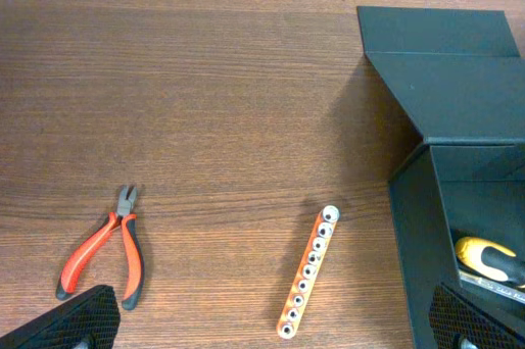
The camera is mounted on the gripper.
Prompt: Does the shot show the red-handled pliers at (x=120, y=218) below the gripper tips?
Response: no

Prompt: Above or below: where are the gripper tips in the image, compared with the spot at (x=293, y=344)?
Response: above

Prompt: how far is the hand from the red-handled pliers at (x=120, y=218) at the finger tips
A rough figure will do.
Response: 0.25 meters

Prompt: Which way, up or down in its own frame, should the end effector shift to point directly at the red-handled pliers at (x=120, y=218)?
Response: down

